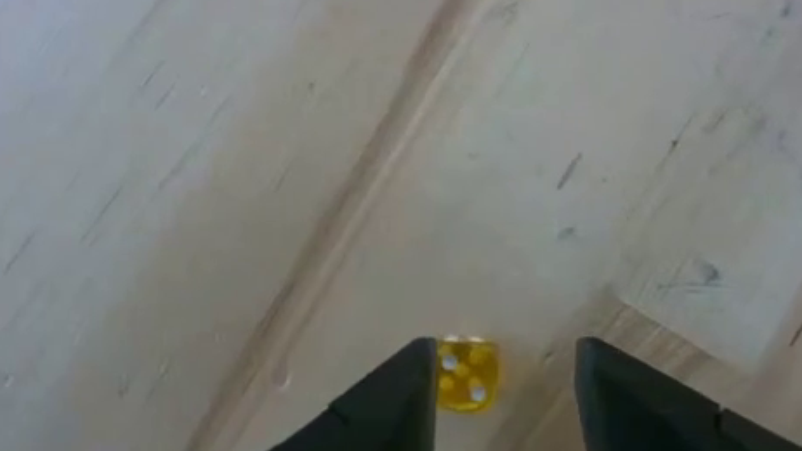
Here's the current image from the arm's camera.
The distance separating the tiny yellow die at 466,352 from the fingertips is 1.4 cm.
